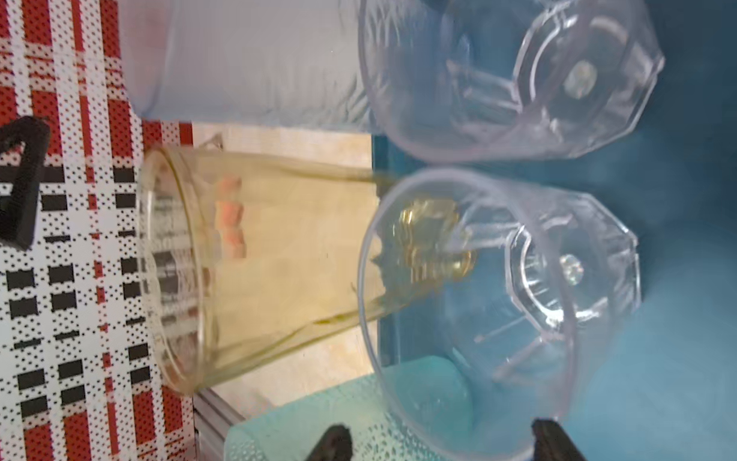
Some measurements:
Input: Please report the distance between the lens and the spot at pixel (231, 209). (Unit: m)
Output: The camera is 0.141 m from the spot at pixel (231, 209).
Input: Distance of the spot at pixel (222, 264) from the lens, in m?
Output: 0.133 m, roughly.
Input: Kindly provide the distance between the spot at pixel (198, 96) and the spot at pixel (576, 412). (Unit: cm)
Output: approx 20.2 cm
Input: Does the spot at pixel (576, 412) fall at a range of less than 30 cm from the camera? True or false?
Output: True
